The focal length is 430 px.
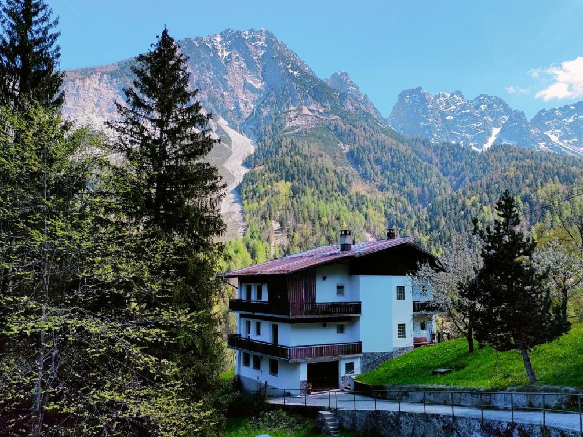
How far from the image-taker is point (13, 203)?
14.1 meters

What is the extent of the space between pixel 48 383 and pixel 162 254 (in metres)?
5.18

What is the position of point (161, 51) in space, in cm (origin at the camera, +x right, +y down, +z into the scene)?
(-586, -755, 1963)

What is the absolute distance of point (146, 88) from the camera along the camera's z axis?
761 inches

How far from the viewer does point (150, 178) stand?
18.0m

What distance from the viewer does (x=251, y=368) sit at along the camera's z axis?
3931 cm

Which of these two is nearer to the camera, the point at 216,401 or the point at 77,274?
the point at 77,274

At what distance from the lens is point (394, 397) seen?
2797 cm

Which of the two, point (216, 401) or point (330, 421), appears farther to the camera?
point (330, 421)

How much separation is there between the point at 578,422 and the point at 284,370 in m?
22.9

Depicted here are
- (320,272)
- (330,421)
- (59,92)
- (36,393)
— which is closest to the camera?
(36,393)

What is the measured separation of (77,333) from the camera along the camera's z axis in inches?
534

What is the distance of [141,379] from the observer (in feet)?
54.3

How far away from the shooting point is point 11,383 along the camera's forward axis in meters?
13.1

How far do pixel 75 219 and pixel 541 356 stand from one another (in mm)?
26261

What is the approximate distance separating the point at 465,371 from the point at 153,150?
2281cm

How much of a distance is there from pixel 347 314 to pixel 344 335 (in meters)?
2.27

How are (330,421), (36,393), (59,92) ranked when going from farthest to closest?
1. (330,421)
2. (59,92)
3. (36,393)

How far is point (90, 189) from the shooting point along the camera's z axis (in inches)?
577

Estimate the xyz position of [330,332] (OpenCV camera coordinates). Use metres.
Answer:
(3.20, 9.44, 35.69)

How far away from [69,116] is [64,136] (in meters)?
2.93

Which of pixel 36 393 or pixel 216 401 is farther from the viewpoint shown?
pixel 216 401

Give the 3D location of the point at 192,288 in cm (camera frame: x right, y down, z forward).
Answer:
(-395, 280, 1746)
